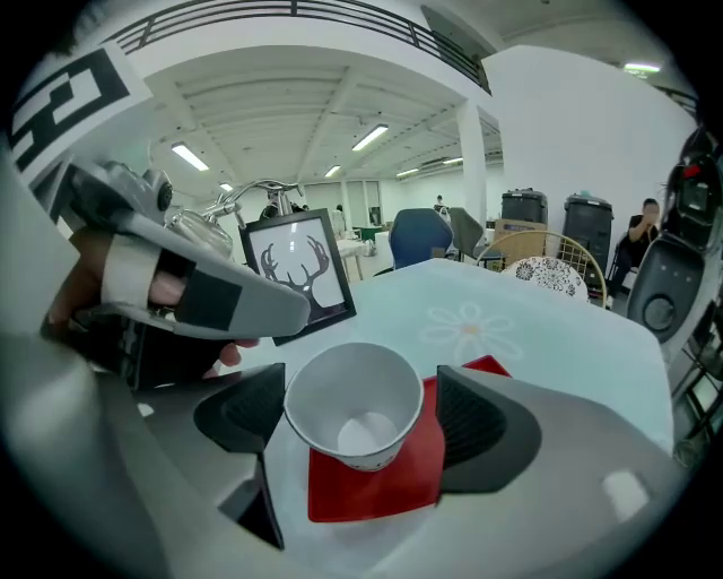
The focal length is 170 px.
- Relative to the camera, is pixel (443, 135) farther off than pixel (416, 312)?
- yes
- Depth reading at pixel (260, 153)?
- 2.80 m
- Check whether the distance from the camera to pixel (428, 316) is below 0.1 m.
- no
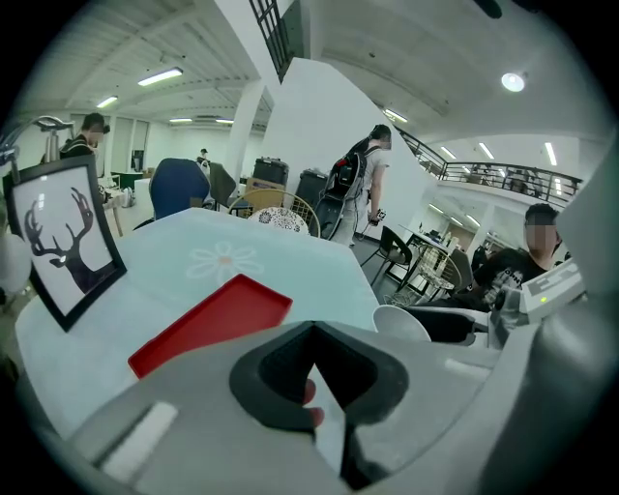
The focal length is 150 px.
- Relative to the camera, is pixel (277, 313) farther off than pixel (213, 158)?
- no
- Depth reading at the pale table at (276, 260)?
- 0.33 m
- Check whether the distance from the camera to pixel (387, 260) is below 0.6 m.
- no
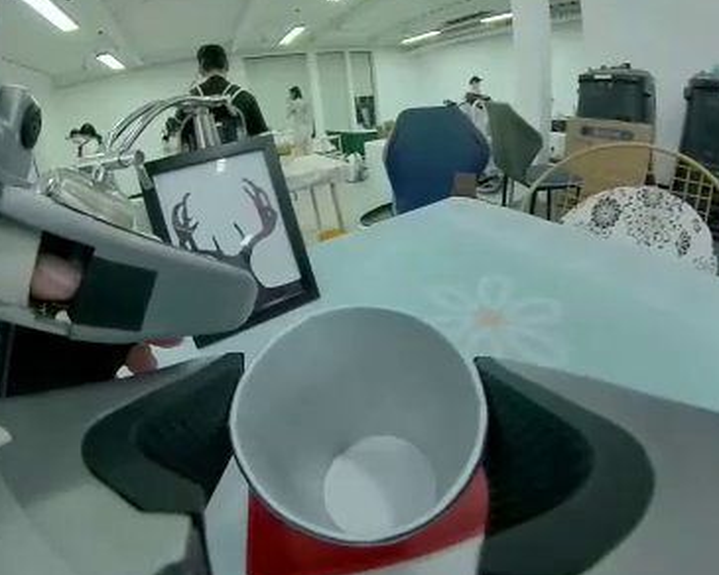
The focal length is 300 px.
- Relative to the camera, is pixel (199, 444) farther off than pixel (469, 140)?
- no
- Depth reading at pixel (286, 28)?
- 3.65 m
- Check whether the distance from the camera to pixel (412, 335) is below 0.21 m.
- yes
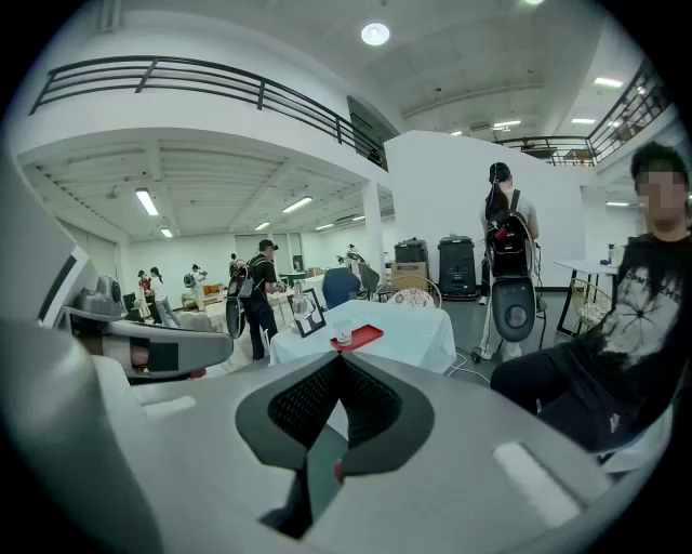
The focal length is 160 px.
- Relative to the camera, is pixel (251, 147) farther off than the cup at (342, 338)?
- yes
- Depth reading at pixel (370, 189)?
- 2.93 m
- Check whether the distance from the camera to pixel (341, 163) is below 1 m.
- no
